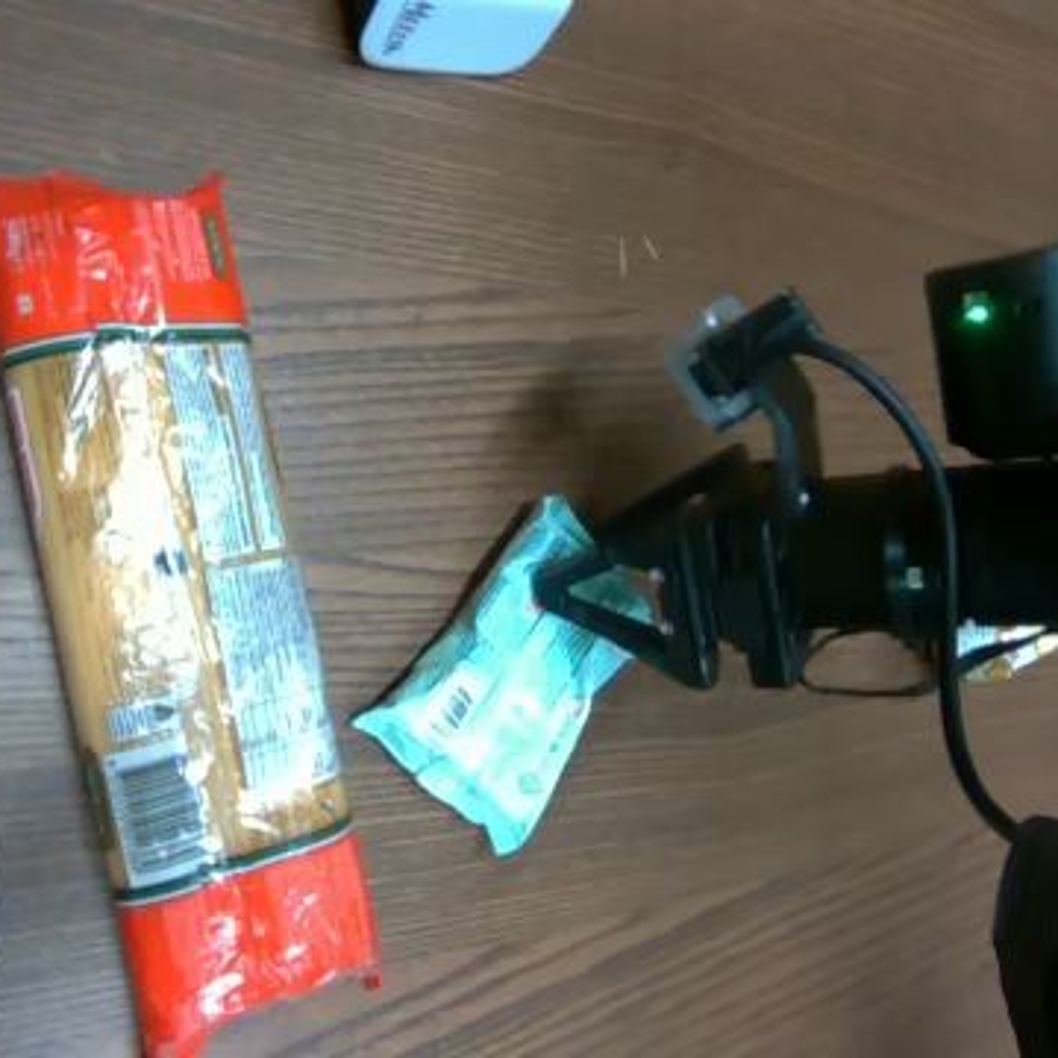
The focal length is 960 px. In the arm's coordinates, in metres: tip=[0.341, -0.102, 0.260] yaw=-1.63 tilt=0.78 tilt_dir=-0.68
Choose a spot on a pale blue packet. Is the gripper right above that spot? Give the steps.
Pale blue packet: at (480, 721)
Spot straight below the gripper: (91, 731)
Gap right in the image ≈ 0.142 m
Gap up in the image ≈ 0.002 m
Image right, in the arm's axes = (cos(yaw), sin(yaw)) = (cos(-1.63), sin(-1.63)) = (-0.059, -0.998)
Image up, in the arm's axes = (-sin(yaw), cos(yaw)) = (0.998, -0.059)
Move = gap right × image right + gap up × image up = 0.142 × (-0.059, -0.998) + 0.002 × (0.998, -0.059) = (-0.006, -0.142) m
Target = tip + move = (0.341, -0.102) + (-0.006, -0.142) = (0.335, -0.244) m
Distance to move = √((-0.006)² + (-0.142)²) = 0.142 m
Lined up (within 0.02 m)? 0.142 ≥ 0.02, so no
